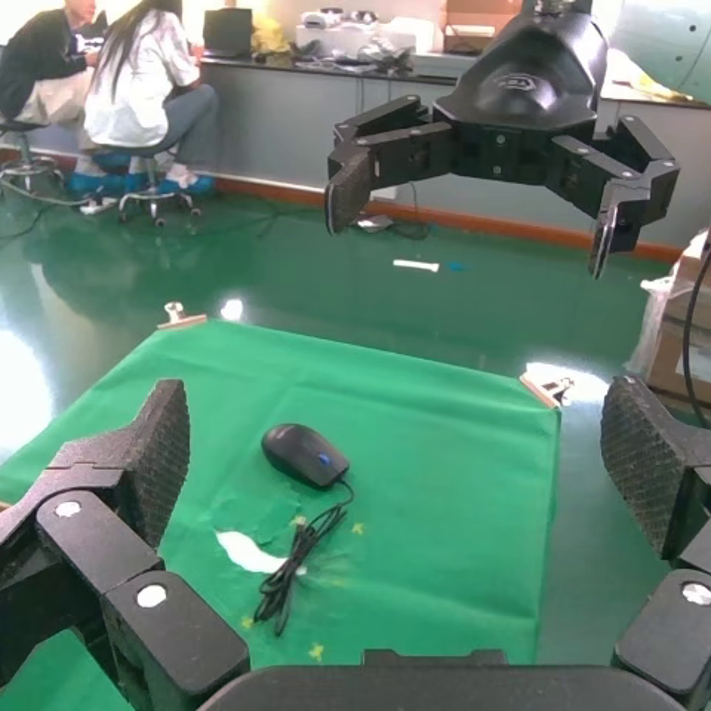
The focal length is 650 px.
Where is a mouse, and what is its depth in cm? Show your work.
Position in the image: (305, 455)
Edge pixels: (264, 434), (343, 474)
Apparent span = sqrt((343 - 264)^2 + (474 - 434)^2) = 89 px
Actual span: about 9.8 cm
Distance from the camera = focal length * actual span / apparent span = 650 * 9.8 / 89 = 71.6 cm
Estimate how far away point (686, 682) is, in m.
0.071
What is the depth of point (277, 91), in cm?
290.9
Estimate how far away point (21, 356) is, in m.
2.229
